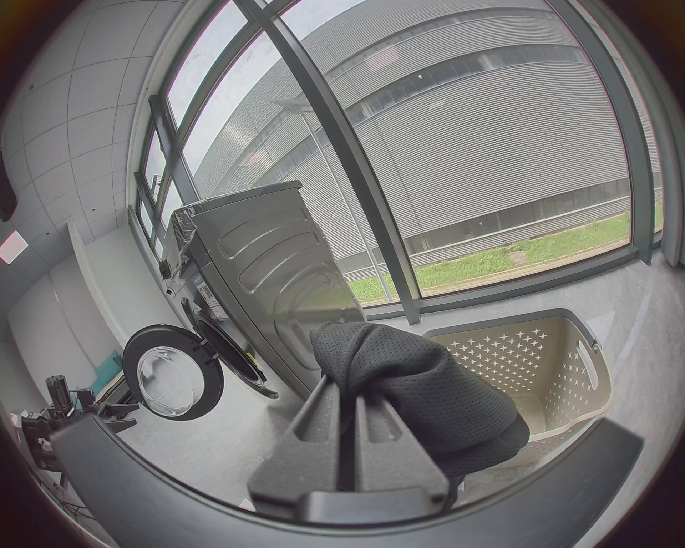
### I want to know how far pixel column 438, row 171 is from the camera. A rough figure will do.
711 millimeters

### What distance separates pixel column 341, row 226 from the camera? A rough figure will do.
1018 millimeters

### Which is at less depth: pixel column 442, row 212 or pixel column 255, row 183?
pixel column 442, row 212

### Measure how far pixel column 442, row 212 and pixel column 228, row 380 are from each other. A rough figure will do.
1815 millimeters

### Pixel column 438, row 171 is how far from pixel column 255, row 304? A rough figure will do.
875 millimeters

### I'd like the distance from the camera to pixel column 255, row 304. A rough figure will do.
369 millimeters

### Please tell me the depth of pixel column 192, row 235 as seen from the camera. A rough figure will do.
282 millimeters

